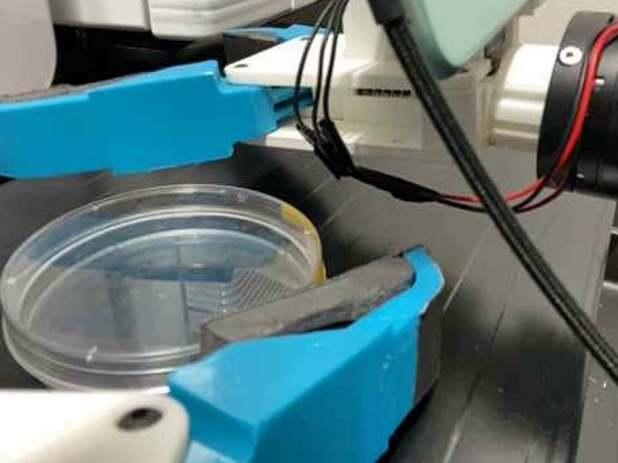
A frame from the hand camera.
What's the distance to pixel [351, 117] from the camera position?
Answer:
around 209 millimetres
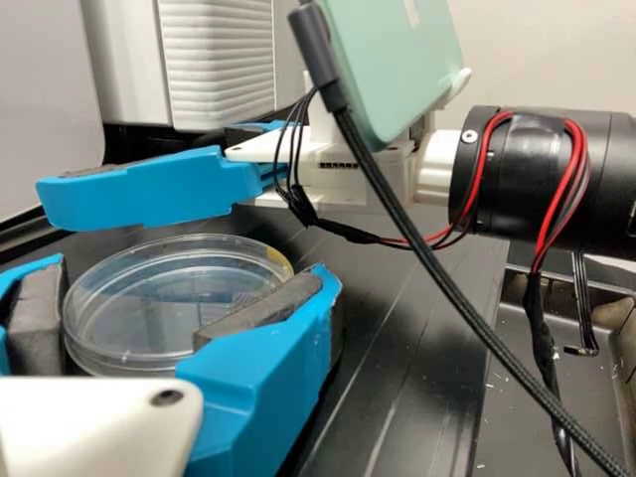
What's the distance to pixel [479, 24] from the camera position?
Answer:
around 605 millimetres
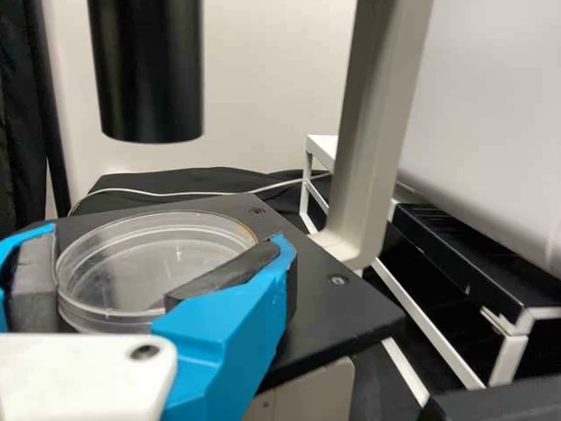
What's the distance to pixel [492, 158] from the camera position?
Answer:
around 274 millimetres
